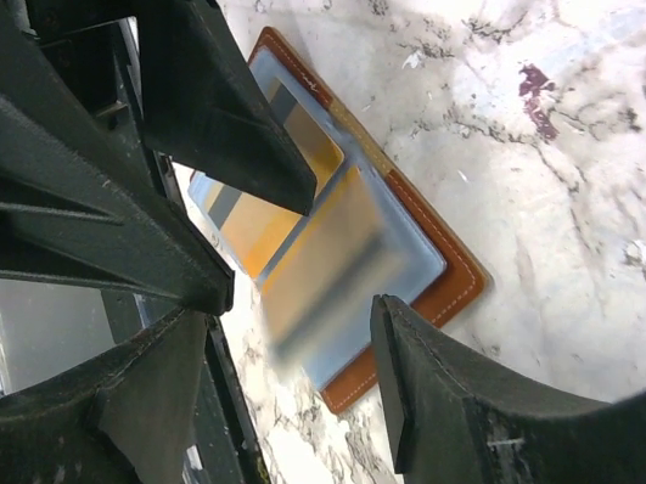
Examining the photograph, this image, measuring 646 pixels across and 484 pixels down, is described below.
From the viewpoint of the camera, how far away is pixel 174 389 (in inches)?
4.31

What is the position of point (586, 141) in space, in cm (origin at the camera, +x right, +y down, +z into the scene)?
(8.0, -3.0, 14.5)

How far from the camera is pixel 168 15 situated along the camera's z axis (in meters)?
0.16

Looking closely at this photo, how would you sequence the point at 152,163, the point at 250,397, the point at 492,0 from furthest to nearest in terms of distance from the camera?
the point at 152,163 > the point at 250,397 > the point at 492,0

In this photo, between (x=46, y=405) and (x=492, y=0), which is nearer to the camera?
(x=46, y=405)

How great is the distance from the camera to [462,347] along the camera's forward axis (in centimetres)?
9.9

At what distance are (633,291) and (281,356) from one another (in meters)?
0.17

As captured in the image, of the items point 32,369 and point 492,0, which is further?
point 32,369

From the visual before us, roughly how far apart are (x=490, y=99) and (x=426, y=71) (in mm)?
28

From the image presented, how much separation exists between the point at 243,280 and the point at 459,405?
210mm

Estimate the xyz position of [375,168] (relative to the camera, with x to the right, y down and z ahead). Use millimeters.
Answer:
(21, -29, 191)

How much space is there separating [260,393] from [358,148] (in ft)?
0.50

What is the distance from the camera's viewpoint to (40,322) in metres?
0.53

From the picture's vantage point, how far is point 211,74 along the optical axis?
0.17 metres

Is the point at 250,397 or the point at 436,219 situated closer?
the point at 436,219

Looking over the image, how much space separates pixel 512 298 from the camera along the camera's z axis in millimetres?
166

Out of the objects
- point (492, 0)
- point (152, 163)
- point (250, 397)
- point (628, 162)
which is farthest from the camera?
point (152, 163)

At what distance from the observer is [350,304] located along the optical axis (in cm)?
20.5

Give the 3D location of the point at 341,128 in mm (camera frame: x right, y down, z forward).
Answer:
(8, -47, 199)

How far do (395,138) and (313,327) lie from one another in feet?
0.31

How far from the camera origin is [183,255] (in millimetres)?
123

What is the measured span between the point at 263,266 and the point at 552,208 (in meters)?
0.14

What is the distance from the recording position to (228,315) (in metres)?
0.28
